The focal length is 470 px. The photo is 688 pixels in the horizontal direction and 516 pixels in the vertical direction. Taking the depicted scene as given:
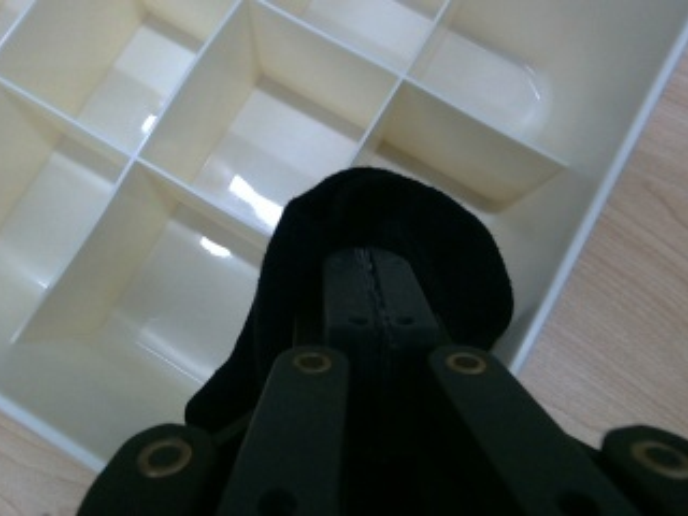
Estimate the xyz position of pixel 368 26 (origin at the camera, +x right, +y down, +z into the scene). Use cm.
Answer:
(1.0, -9.7, 19.7)

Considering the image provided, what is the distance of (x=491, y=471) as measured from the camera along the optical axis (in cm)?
5.3

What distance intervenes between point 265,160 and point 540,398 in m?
0.14

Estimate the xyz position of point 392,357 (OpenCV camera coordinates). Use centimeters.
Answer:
(0.8, 1.6, 7.6)

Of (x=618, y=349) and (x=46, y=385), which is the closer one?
(x=46, y=385)

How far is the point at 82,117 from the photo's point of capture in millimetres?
186

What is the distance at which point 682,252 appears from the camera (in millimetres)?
190

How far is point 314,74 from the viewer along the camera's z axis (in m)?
0.17

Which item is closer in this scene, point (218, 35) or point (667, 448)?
point (667, 448)

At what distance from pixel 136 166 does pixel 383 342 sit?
101mm

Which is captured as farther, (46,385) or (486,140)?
(486,140)

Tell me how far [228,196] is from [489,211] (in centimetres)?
10.2

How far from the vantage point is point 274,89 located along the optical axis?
190 millimetres

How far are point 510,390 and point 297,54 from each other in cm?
13.6

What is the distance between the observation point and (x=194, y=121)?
0.16m

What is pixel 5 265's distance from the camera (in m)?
0.17

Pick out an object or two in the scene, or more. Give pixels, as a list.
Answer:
- black cloth (405, 226)

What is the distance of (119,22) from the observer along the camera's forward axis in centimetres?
18.1
